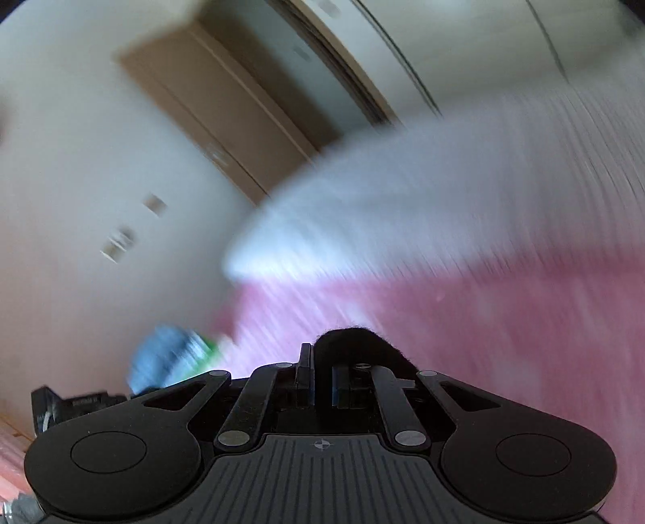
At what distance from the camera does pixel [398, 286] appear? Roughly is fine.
I'd estimate 0.63 m.
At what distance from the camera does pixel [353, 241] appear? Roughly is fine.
I'd estimate 0.69 m.
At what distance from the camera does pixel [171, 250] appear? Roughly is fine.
I'd estimate 1.74 m.
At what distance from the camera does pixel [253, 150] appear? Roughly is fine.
I'd estimate 2.08 m.
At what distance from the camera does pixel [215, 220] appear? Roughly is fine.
I'd estimate 1.96 m.
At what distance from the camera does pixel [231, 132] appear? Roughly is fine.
I'd estimate 1.95 m.
